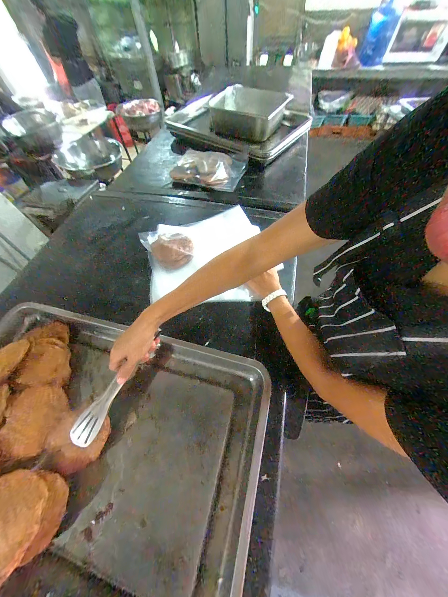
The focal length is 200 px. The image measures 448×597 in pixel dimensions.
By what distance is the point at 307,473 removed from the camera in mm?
1117

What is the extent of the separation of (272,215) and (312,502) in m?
1.411

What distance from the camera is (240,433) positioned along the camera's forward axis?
0.352 meters

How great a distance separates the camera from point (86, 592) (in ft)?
0.873

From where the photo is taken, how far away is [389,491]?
1055mm

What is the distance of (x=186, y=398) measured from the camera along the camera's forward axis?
38.7cm

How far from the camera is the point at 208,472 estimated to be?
33.0 centimetres

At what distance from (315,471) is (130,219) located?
1.579m

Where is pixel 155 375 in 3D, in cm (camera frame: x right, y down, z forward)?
(-14.0, 15.8, 40.3)

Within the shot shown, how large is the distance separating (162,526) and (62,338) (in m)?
0.393

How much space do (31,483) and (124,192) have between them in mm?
793

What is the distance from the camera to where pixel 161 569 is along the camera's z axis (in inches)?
11.09

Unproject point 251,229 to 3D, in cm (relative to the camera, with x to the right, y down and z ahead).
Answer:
(8.6, -21.4, 61.2)

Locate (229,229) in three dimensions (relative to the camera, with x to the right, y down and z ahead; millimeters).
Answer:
(18, -214, 606)

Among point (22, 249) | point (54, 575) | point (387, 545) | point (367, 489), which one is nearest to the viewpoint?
point (54, 575)

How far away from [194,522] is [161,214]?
2.479 ft

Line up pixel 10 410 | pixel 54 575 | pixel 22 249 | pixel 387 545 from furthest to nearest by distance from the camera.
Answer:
1. pixel 22 249
2. pixel 387 545
3. pixel 10 410
4. pixel 54 575

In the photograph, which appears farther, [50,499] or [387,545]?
[387,545]

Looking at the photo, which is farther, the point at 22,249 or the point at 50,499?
the point at 22,249

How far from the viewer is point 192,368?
1.338 feet

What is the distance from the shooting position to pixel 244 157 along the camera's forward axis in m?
0.809

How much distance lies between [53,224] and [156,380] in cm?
204.6
